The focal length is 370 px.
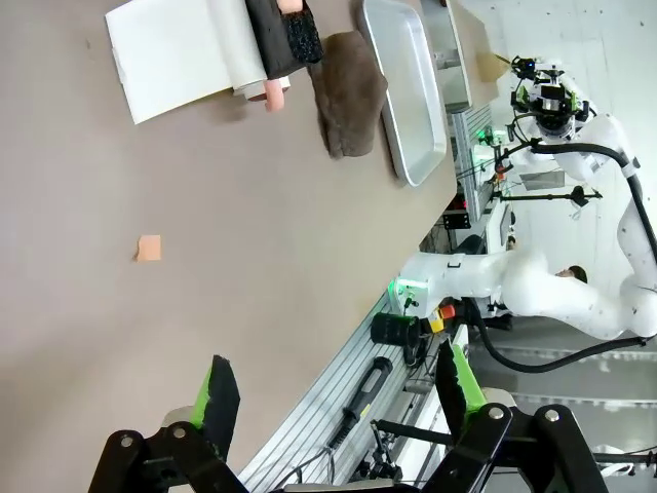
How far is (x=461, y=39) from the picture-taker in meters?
1.64

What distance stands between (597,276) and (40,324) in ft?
14.93

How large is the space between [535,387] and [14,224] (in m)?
3.73

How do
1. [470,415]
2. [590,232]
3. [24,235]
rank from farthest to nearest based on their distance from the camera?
[590,232] > [24,235] > [470,415]

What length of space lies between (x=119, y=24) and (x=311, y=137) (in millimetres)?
269

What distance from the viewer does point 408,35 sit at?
703mm

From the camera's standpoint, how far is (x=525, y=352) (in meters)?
3.44

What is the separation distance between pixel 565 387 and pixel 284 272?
3.52 m

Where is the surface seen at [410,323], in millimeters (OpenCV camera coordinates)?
(185, 142, 897)

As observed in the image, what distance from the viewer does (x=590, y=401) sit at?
8.637 ft

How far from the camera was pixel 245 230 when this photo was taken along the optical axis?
35.8 cm

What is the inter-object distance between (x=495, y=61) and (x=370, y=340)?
6.781 ft

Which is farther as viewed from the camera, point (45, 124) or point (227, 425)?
point (45, 124)

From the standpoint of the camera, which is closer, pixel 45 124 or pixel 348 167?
pixel 45 124

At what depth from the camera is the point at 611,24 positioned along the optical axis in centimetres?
222.2

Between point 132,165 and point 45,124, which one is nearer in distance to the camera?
point 45,124

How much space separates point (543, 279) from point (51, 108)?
0.92 metres

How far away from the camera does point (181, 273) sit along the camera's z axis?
0.977 feet

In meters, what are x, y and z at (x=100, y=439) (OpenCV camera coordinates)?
(-0.184, 0.136, 0.227)

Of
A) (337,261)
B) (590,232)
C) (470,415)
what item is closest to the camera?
(470,415)

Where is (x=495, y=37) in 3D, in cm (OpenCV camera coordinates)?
(158.3, -226.0, 295.7)

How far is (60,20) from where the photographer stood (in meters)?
0.17

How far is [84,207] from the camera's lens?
0.22 metres
